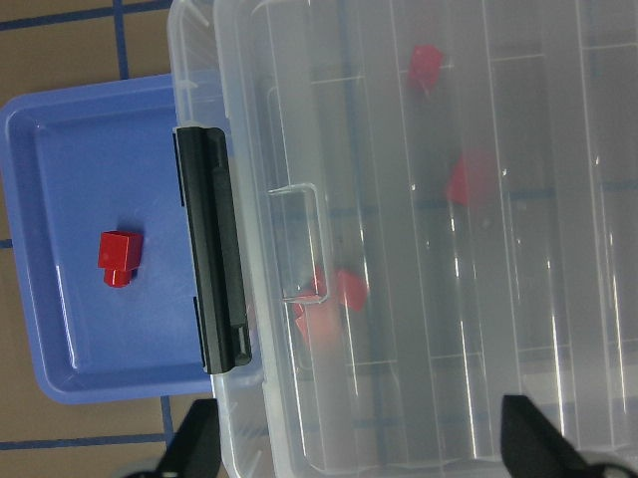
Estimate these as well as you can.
<question>How far into the scene is the point at (39,365), counting from the camera, in cm? Round it. Digits only.</question>
<answer>49</answer>
<question>Is the point at (92,18) further back in the scene than the point at (191,134)? (yes/no)</question>
<answer>Yes.</answer>
<question>Please determine whether the point at (30,15) is closer to the camera than the point at (562,447). (yes/no)</question>
<answer>No.</answer>
<question>Estimate the camera's range to the point at (171,145). (in cm) Round it. Digits only.</question>
<answer>49</answer>
